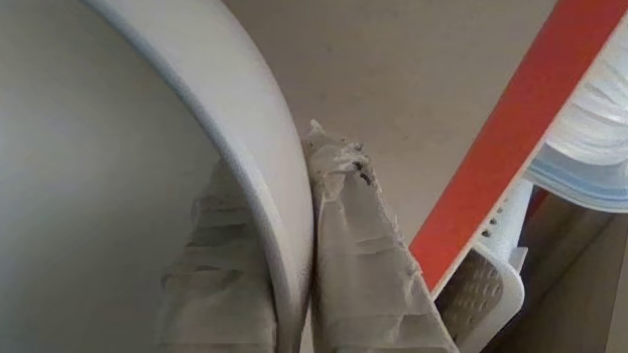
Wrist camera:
distance camera the spot at column 35, row 300
In inches, please. Just the number. 5.8
distance camera the spot at column 621, row 217
In inches, please. Just the number. 20.2
distance camera the spot at column 544, row 25
In inches, please. Just the number. 4.3
